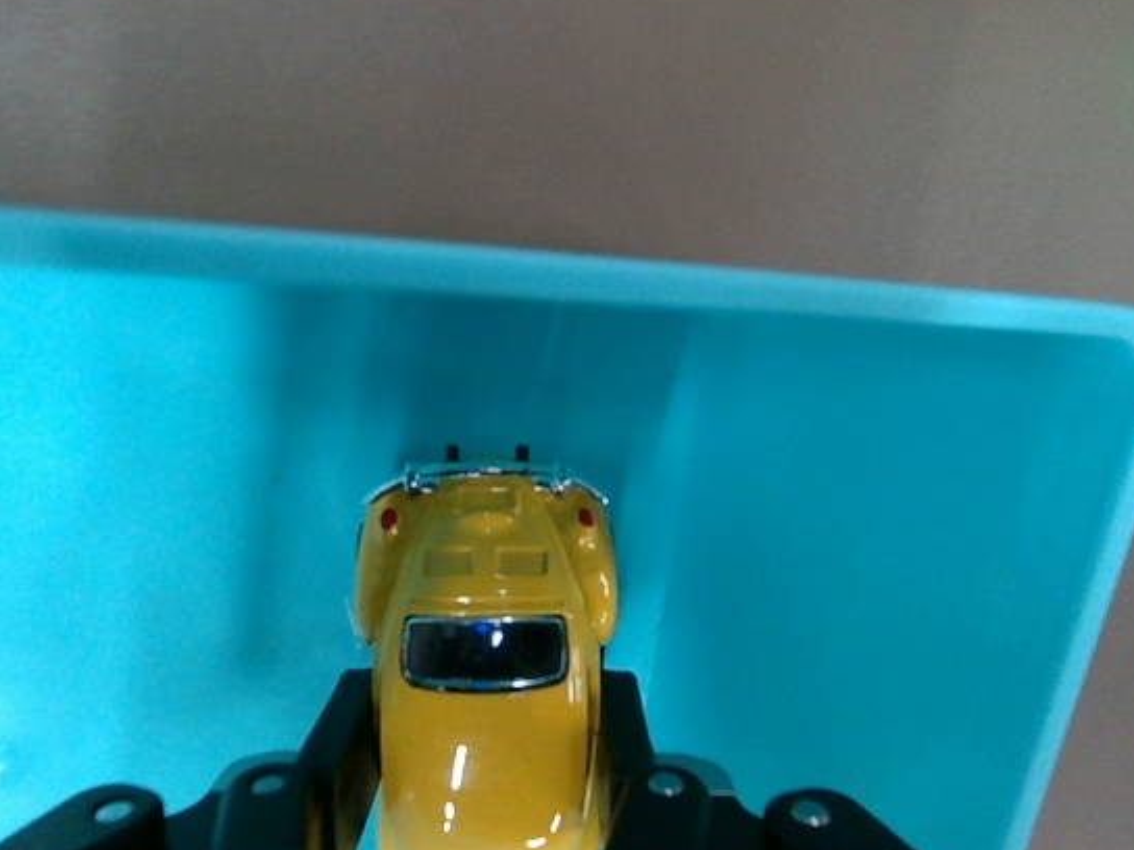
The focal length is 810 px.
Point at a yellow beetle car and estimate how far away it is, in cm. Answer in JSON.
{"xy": [486, 598], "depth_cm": 13.1}
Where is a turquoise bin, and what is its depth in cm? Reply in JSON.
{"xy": [876, 486], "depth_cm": 14.8}
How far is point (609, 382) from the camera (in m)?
0.191
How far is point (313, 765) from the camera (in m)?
0.123
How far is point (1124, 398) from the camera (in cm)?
8.8
